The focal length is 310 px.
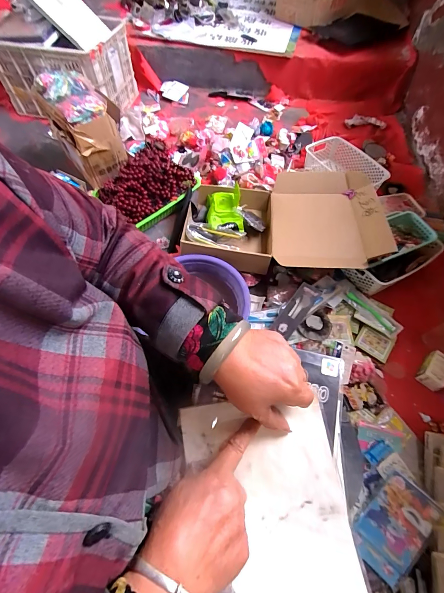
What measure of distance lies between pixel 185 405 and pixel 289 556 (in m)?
0.172

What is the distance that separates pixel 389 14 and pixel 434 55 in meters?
0.376

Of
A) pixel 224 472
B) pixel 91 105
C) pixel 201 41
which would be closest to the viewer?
pixel 224 472

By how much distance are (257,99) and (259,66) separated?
0.492 ft

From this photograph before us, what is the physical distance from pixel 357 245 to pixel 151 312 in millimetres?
869

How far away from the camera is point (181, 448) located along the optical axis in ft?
1.163

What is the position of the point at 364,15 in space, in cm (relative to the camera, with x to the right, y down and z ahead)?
(68.9, -136.0, 135.1)

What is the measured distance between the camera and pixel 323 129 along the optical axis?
4.175 feet

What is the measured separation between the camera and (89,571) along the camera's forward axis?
0.220 m

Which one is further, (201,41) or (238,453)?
(201,41)

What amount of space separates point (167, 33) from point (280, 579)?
2.079m

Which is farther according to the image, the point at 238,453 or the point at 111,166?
the point at 111,166

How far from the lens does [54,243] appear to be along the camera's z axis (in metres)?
0.221

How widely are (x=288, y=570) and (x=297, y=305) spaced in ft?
1.933

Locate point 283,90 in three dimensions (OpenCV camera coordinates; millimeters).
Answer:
(329, -1099, 1527)

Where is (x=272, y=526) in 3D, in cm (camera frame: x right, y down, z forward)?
(5.2, 23.0, 33.0)

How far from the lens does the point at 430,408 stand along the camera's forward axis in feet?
2.543

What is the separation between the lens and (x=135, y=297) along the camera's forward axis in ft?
1.047

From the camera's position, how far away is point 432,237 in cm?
89.0

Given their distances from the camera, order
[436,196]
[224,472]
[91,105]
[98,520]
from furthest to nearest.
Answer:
1. [436,196]
2. [91,105]
3. [224,472]
4. [98,520]

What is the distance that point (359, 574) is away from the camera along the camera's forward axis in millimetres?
300

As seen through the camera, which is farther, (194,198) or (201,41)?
(201,41)

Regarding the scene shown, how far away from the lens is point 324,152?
121.0cm
